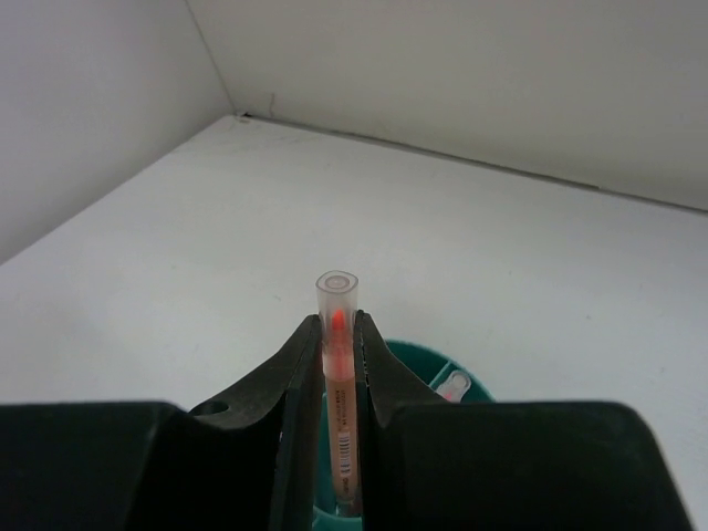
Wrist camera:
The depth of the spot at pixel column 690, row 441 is 27 cm.
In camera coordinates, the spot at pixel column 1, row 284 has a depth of 54 cm.
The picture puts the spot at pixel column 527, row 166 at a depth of 51 cm.
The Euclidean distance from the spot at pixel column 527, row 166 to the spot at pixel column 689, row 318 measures 25 cm.
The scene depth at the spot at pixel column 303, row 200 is 54 cm.
